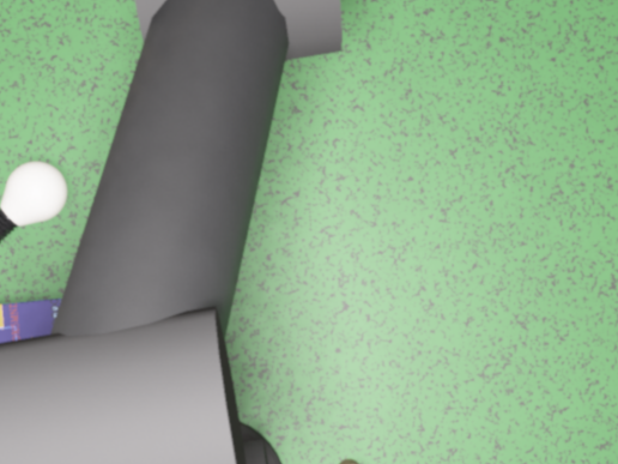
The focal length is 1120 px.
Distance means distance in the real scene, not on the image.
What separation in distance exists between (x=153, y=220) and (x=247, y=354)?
551mm

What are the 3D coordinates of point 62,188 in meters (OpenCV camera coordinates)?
(-0.225, -0.039, 1.021)

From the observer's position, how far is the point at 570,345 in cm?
106.4

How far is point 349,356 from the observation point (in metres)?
1.056

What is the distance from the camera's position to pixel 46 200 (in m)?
1.008

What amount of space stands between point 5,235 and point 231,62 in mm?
513

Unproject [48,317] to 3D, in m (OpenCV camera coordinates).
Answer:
(-0.228, 0.074, 0.975)

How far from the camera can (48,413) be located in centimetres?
44.7

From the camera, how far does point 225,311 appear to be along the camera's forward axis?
527 millimetres

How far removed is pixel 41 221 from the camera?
1.028 meters

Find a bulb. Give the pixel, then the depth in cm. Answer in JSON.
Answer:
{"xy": [28, 199], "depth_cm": 100.4}

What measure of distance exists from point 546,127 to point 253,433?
402 millimetres

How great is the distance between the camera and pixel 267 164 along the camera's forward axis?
3.502 feet

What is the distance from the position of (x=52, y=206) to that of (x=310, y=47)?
0.440 m

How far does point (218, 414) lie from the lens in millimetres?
445
